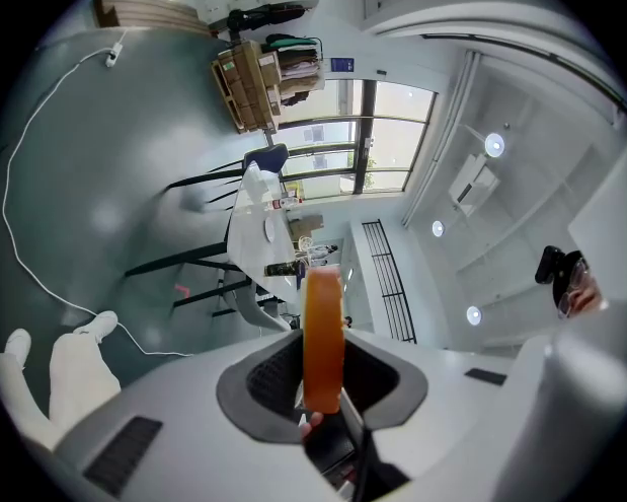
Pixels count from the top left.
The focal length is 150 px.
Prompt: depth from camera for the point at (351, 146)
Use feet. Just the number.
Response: 11.0

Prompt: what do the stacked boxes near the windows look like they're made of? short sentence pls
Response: They look like they're made of brown cardboard.

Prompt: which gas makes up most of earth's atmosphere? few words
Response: Nitrogen, about 78%

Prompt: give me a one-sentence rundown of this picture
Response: A sideways fisheye view from a gripper with an orange piece at its jaws, in a bright white room with a long table, chairs, big windows and people nearby.

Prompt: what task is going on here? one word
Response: Gripping

